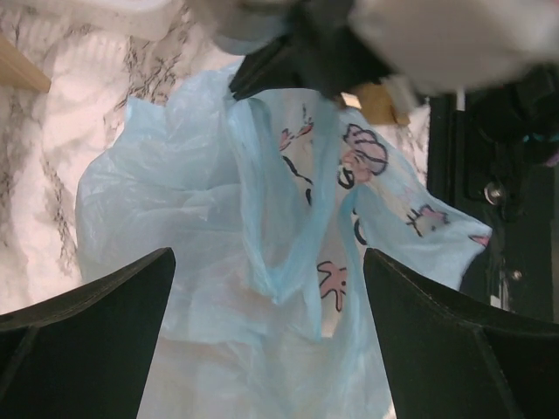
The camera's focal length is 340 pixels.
> How much distance separates the camera from the light-blue bag at (x=175, y=200)?
1. 456 millimeters 2. 230 millimeters
2
> distance camera the spot at (x=36, y=166)
1. 238 millimeters 2. 359 millimeters 3. 158 millimeters 4. 541 millimeters
2
> What's the depth of the spot at (x=113, y=140) in this frame?
1. 37 millimeters 2. 371 millimeters 3. 172 millimeters 4. 80 millimeters
2
> distance camera the spot at (x=182, y=77)
1. 824 millimeters 2. 389 millimeters 3. 87 millimeters 4. 184 millimeters
2
> Tell me the distance from the viewpoint to the spot at (x=490, y=306).
1. 176 millimeters 2. 42 millimeters 3. 20 millimeters 4. 86 millimeters
4
